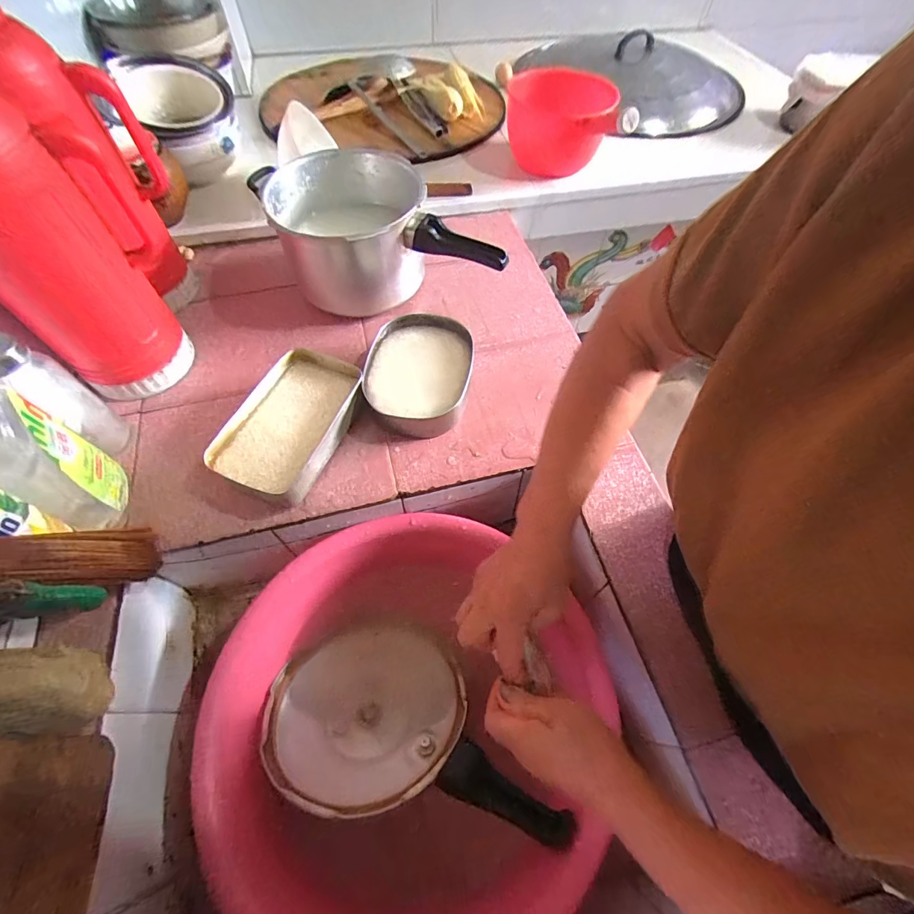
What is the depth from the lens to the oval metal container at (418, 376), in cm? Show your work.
Opposite edges: (417, 313), (417, 438)
True span across the view ≈ 16.4 cm
Span in the image = 438 - 313 = 125 px
Focal length ≈ 430 px
Depth = focal length * true span / span in the image = 430 * 16.4 / 125 = 56.4 cm
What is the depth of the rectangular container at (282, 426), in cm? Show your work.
Opposite edges: (334, 357), (245, 489)
True span across the view ≈ 19.4 cm
Span in the image = sqrt((334 - 245)^2 + (489 - 357)^2) = 159 px
Depth = focal length * true span / span in the image = 430 * 19.4 / 159 = 52.5 cm
